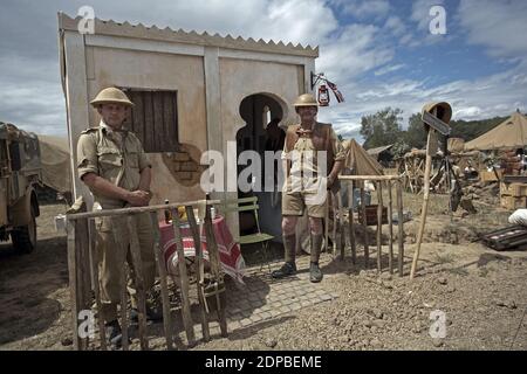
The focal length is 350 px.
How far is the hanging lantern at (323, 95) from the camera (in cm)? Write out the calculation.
Edge pixels: (323, 84), (323, 106)
Physical span ≈ 38.6 cm
Span in pixels = 106 − 84 = 22 px
Distance from the camera = focal length × physical span ÷ span in pixels = 350 × 38.6 ÷ 22 = 614.1 cm
